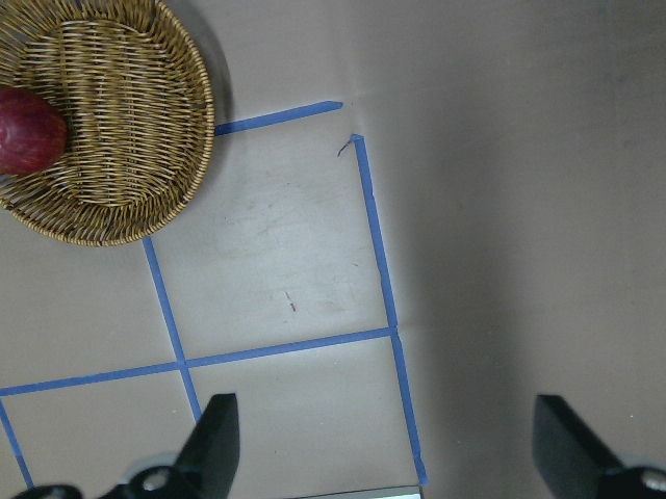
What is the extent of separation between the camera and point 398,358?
518mm

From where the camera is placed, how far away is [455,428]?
1.750 ft

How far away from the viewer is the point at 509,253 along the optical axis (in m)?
0.482

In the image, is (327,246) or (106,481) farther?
(106,481)

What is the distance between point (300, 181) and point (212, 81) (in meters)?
0.125

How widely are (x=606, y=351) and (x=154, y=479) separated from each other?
509mm

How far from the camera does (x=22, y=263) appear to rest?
0.521m

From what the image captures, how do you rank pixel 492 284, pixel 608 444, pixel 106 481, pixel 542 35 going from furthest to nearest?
pixel 106 481 → pixel 608 444 → pixel 492 284 → pixel 542 35

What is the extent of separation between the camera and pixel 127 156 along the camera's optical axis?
0.480m

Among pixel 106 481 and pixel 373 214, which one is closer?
pixel 373 214

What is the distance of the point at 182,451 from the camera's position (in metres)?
0.115

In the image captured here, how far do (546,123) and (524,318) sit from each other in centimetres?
19.4

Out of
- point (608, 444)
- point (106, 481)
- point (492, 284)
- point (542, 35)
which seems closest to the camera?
point (542, 35)

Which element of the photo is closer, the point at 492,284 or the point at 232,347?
the point at 492,284

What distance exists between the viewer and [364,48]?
44.5 centimetres

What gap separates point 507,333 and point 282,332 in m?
0.235

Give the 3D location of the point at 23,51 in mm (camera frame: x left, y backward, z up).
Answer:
(301, -456, 187)

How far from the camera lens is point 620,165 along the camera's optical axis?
45.4cm

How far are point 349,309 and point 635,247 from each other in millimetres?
288

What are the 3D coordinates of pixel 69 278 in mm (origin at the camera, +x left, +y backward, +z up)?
(294, -522, -32)

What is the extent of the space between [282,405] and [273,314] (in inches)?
4.28

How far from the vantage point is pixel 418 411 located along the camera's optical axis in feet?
1.744

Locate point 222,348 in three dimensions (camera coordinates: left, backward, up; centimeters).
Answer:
(13.1, -53.1, -11.0)
